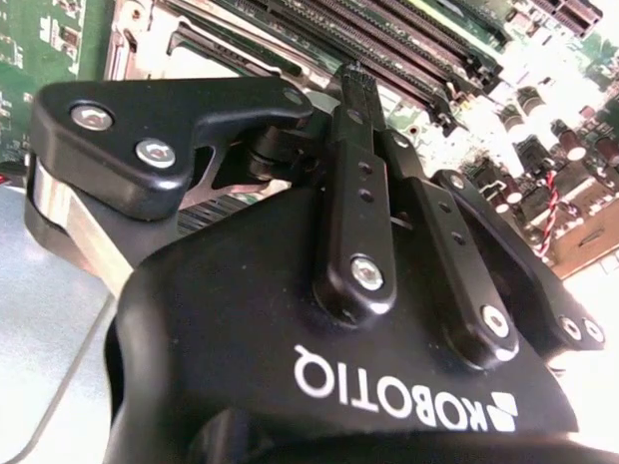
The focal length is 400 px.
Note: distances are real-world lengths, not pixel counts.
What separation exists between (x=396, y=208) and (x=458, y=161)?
0.092 m

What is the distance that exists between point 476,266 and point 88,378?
16.2 centimetres

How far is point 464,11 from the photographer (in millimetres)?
131

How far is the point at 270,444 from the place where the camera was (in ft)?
0.151

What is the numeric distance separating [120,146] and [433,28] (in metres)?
0.114

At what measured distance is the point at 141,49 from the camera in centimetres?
14.5

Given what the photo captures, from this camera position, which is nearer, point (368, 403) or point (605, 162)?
point (368, 403)

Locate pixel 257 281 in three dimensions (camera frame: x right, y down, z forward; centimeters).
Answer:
(-0.8, 0.8, 6.2)

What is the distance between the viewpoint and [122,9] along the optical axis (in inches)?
5.39

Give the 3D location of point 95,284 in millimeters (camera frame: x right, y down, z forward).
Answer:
(-103, 26, 191)

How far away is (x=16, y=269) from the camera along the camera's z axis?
0.177 meters

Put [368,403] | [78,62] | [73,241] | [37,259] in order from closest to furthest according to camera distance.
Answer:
[368,403] < [73,241] < [78,62] < [37,259]

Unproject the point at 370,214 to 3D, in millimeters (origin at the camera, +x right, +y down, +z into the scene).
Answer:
(12, -3, 78)

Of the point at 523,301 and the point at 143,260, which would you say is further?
the point at 523,301

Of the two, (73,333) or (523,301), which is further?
(73,333)

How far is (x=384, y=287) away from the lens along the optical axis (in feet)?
0.211

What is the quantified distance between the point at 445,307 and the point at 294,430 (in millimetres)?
37

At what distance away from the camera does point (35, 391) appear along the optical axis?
154mm

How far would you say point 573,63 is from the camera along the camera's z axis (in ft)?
0.467

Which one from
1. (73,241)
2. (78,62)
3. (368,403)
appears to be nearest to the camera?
(368,403)

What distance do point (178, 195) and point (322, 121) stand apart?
0.054 metres

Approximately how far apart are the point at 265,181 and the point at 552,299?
0.252 feet

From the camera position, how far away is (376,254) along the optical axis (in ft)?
0.227
